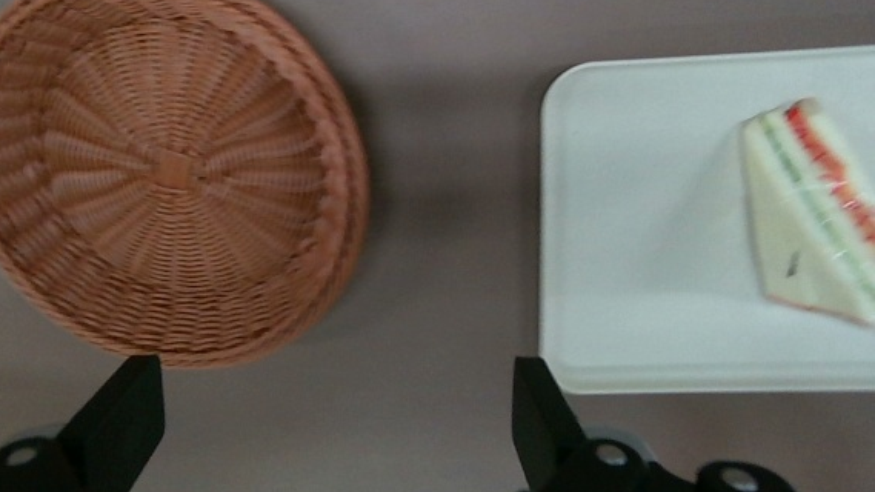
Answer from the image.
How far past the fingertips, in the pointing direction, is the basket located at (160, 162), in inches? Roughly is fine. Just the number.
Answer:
11
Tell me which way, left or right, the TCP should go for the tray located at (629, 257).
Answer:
right
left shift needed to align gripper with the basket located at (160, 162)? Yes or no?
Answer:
Yes.
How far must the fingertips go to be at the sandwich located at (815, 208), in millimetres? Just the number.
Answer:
362
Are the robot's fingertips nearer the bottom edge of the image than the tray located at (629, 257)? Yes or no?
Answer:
Yes.
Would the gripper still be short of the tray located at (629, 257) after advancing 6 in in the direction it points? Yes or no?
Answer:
Yes.
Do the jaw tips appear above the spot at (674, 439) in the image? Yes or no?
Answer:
Yes.
